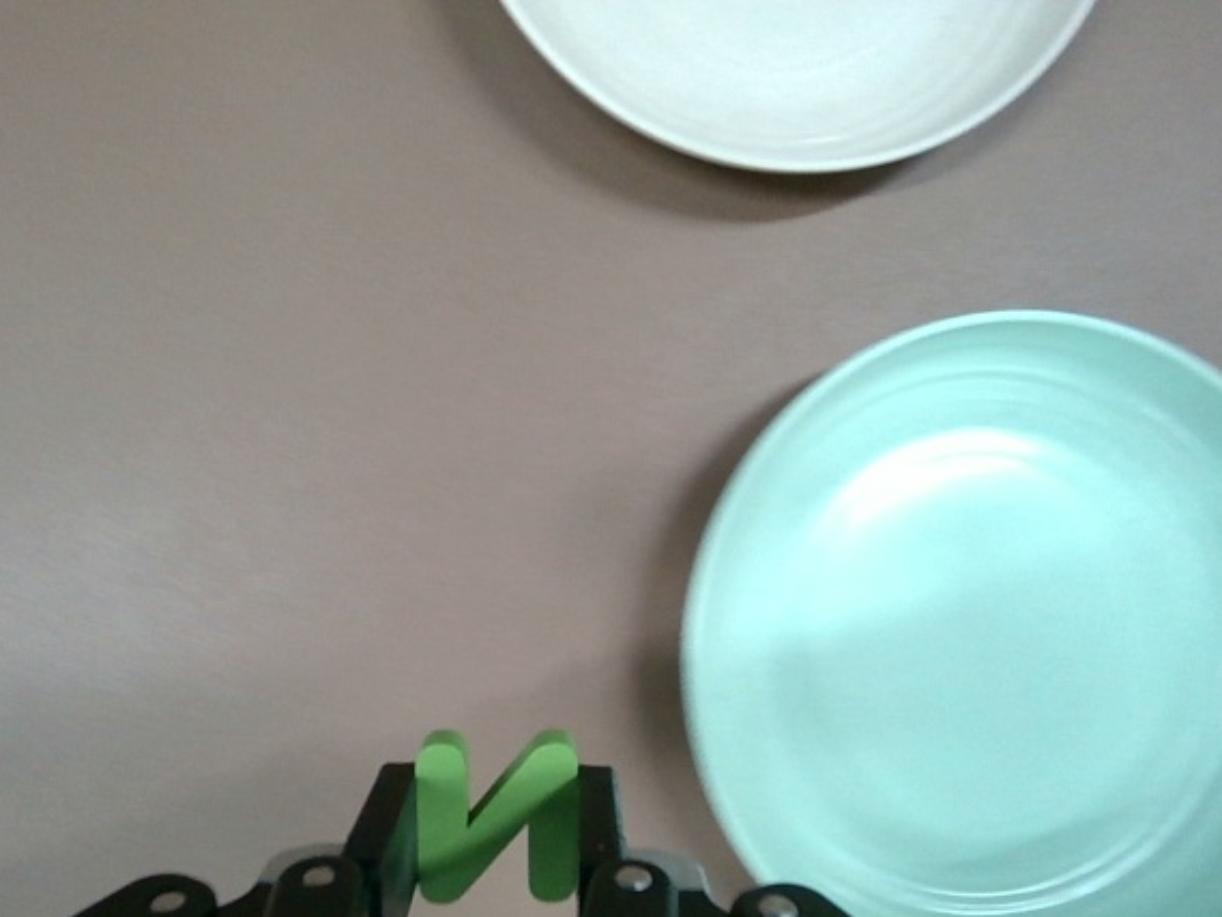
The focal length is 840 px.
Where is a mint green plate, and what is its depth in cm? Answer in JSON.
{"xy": [958, 610], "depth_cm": 25.3}
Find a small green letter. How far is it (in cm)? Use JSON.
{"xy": [533, 795], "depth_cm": 14.7}
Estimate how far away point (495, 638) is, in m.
0.252
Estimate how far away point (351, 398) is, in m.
0.251
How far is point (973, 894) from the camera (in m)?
0.248
